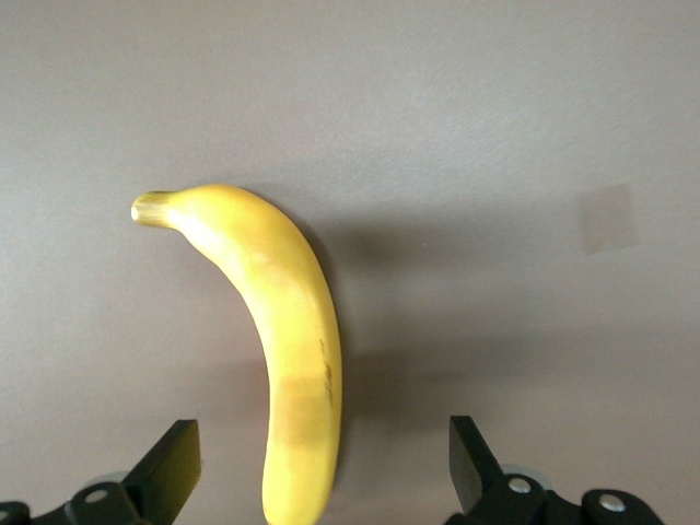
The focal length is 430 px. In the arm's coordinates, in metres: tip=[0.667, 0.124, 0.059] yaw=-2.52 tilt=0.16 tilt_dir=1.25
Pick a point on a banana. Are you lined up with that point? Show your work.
Banana: at (290, 327)
Where the gripper would land: (342, 381)
Gap right in the picture ≈ -0.022 m
Gap up in the picture ≈ 0.029 m
Picture right, in the arm's axes = (cos(yaw), sin(yaw)) = (cos(-2.52), sin(-2.52)) = (-0.813, -0.582)
Picture up, in the arm's axes = (-sin(yaw), cos(yaw)) = (0.582, -0.813)
Move = gap right × picture right + gap up × picture up = -0.022 × (-0.813, -0.582) + 0.029 × (0.582, -0.813) = (0.035, -0.011) m
New position = tip + move = (0.667, 0.124) + (0.035, -0.011) = (0.702, 0.113) m
Distance to move = √(0.035² + (-0.011)²) = 0.037 m
Lined up (within 0.02 m)? 0.037 ≥ 0.02, so no
